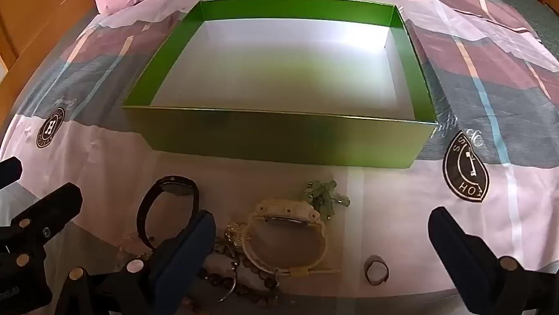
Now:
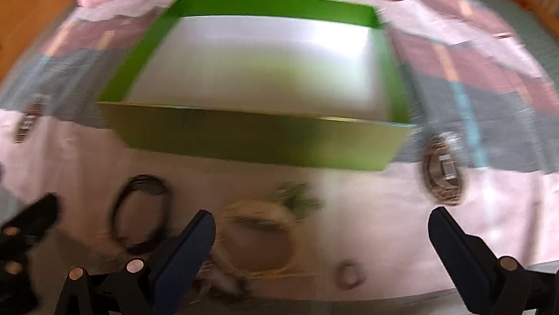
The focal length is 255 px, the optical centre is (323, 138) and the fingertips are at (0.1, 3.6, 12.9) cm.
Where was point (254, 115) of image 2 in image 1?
[278, 116]
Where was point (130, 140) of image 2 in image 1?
[155, 142]
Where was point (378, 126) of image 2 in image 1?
[401, 123]
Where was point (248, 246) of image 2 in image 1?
[276, 244]
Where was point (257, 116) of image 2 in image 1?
[281, 117]
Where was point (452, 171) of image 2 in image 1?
[474, 167]
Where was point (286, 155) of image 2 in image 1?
[312, 154]
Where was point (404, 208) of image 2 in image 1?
[429, 205]
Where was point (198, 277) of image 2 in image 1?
[227, 275]
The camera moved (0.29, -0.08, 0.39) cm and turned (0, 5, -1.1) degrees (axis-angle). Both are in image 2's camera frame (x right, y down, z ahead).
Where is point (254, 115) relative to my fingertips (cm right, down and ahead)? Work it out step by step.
In image 1: (278, 116)
Lens distortion: small
Corrected for the turn = (278, 116) rotated by (0, -5, 1.1) degrees = (255, 114)
Disparity in x = 255 − 254 = 1 px, too small to triangulate
Depth ≈ 17.4 cm
Right of the camera = (x − centre x) × depth ÷ focal length = (254 − 323) × 17.4 ÷ 255 = -4.7 cm
Down from the camera = (y − centre y) × depth ÷ focal length = (115 − 138) × 17.4 ÷ 255 = -1.6 cm
From the fingertips = (right, down, depth) − fingertips = (-4.7, -1.6, 17.4) − (0.1, 3.6, 12.9) = (-4.8, -5.2, 4.5) cm
Between the fingers? no
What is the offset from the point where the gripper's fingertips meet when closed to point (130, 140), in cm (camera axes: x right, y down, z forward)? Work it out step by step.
In image 1: (155, 142)
Lens distortion: too large to triangulate
Depth ≈ 20.0 cm
Right of the camera ≈ -19.2 cm
Down from the camera ≈ 0.1 cm
From the fingertips = (right, down, depth) − fingertips = (-19.2, 0.1, 20.0) − (0.1, 3.6, 12.9) = (-19.3, -3.5, 7.1) cm
Between the fingers? no
